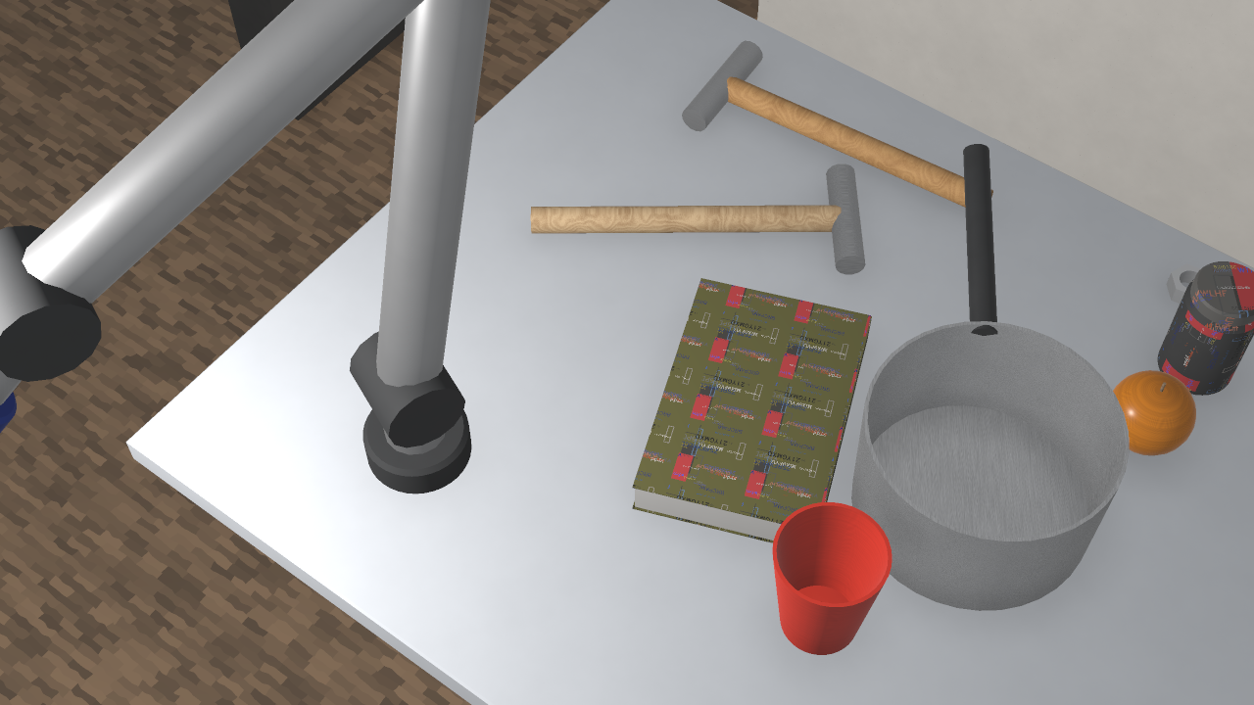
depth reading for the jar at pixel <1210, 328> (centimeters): 134
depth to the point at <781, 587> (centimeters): 121
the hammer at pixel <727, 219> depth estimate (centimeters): 150
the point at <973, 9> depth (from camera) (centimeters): 184
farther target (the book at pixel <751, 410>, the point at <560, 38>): point at <560, 38>
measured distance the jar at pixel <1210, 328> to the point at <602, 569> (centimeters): 53
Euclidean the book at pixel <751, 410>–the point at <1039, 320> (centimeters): 29
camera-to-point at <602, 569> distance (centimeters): 132
